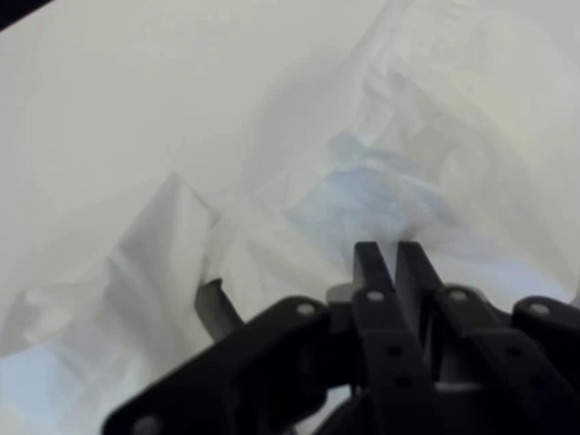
Along the camera's viewing axis, the spot at pixel x=507, y=97 is 19 cm out.
For the spot at pixel x=92, y=11 versus the spot at pixel x=145, y=371, the deeper object is the spot at pixel x=92, y=11.
Straight-line distance, the spot at pixel x=417, y=391 to the spot at pixel x=507, y=97: 15 cm.
Of the spot at pixel x=82, y=73 and the spot at pixel x=417, y=391, nearest the camera position is the spot at pixel x=417, y=391.
Looking at the spot at pixel x=18, y=376 and the spot at pixel x=478, y=31, what sits nearer the lens is the spot at pixel x=18, y=376.
In the real scene, the spot at pixel x=478, y=31 and the spot at pixel x=92, y=11 are separated by 15 cm, point to point.
